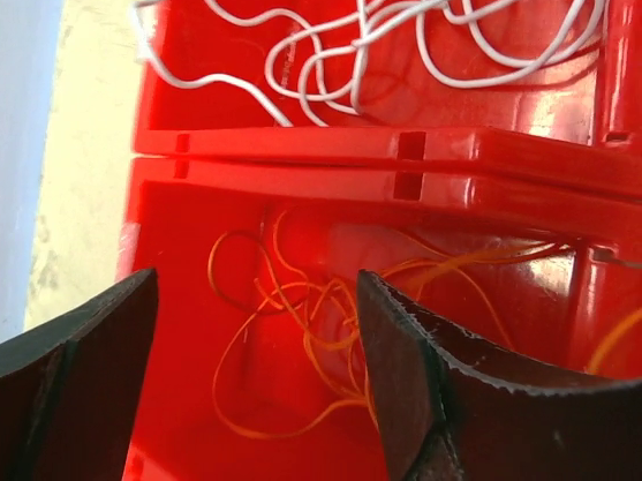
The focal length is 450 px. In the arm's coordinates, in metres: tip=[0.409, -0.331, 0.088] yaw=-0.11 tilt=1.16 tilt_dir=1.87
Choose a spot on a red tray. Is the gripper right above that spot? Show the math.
Red tray: pixel (558, 302)
Where the gripper would land: (362, 282)
Offset right in the picture ≈ 0.074 m
Offset up in the picture ≈ -0.007 m
Picture right, in the arm's axes = (cos(yaw), sin(yaw)) = (cos(-0.11), sin(-0.11)) = (0.994, -0.110)
Picture up, in the arm's axes = (-sin(yaw), cos(yaw)) = (0.110, 0.994)
Move = offset right · picture right + offset up · picture up = 0.074 · (0.994, -0.110) + (-0.007) · (0.110, 0.994) = (0.073, -0.015) m
Target = tip + move = (0.409, -0.331) + (0.073, -0.015) = (0.482, -0.346) m
Length of the move = √(0.073² + (-0.015)²) = 0.075 m
Lined up (within 0.02 m)? 0.075 ≥ 0.02, so no
